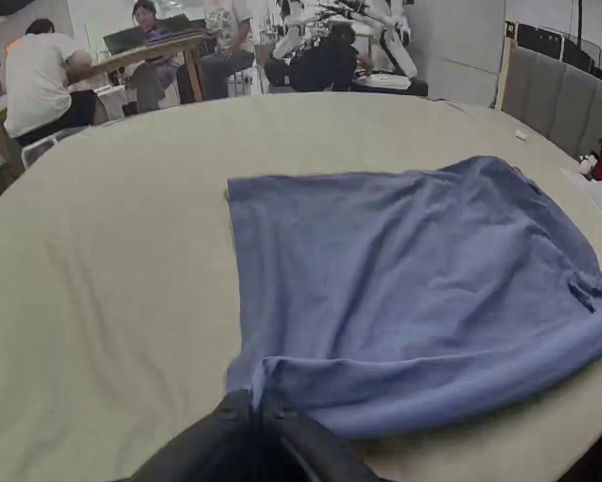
How far apart are the spot at pixel 111,438 and the spot at pixel 350,61 in real space, point to point? (in metres)
I get 2.651 m.
Which is at less depth: the spot at pixel 111,438 or the spot at pixel 212,281?
The spot at pixel 111,438, by the look of it.
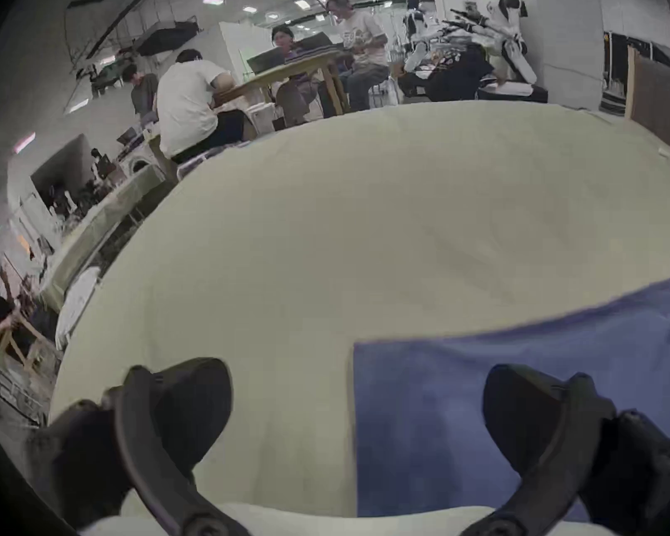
How far apart are the spot at pixel 438,274 and the spot at pixel 393,356 in real space, point to point? (in metres)
I get 0.086 m.
Which is at less depth: the spot at pixel 346,90 or the spot at pixel 393,356?
The spot at pixel 393,356, by the look of it.
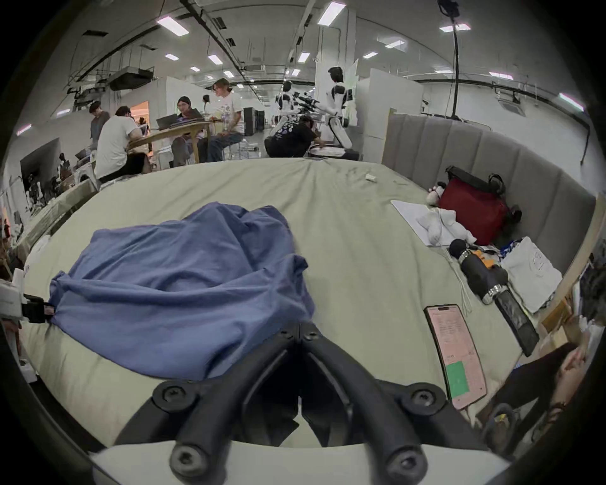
How far apart are the spot at pixel 425,131 and the spot at pixel 325,285 in real space, point to point? (in metres)
I get 0.845 m.
Which is at less depth: the spot at pixel 325,285 or the spot at pixel 323,314?
The spot at pixel 323,314, by the look of it.
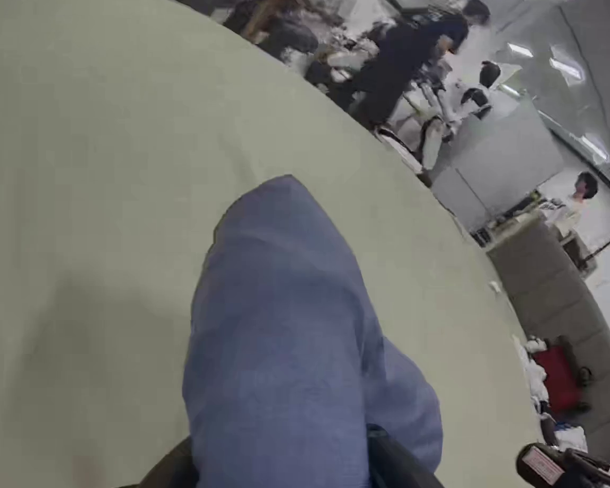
How far apart are the spot at pixel 370,277 and the spot at pixel 195,218 in real space, point to point? (in metres)
I get 0.211 m.
Which is at less depth: the spot at pixel 195,218 or the spot at pixel 329,51?
The spot at pixel 195,218, by the look of it.
